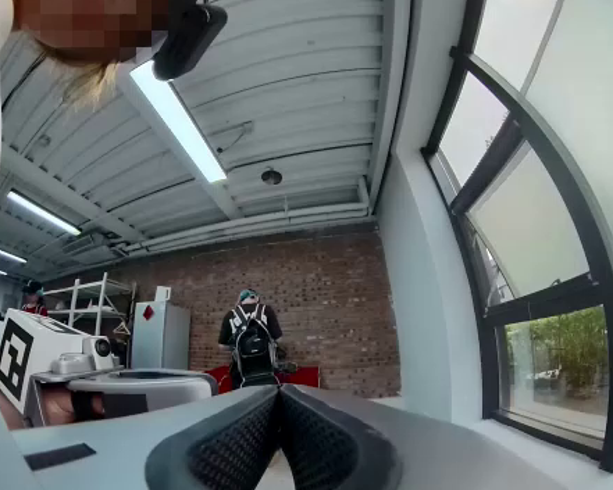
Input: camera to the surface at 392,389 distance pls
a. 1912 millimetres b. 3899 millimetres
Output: a
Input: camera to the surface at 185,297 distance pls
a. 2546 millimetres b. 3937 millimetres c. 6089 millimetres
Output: a
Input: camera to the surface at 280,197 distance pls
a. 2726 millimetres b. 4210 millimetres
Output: a
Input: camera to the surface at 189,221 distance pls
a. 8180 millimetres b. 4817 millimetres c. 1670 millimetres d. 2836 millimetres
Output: d
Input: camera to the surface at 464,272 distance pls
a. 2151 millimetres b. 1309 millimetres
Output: b
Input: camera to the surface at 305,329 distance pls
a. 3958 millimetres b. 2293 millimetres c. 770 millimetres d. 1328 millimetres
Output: b
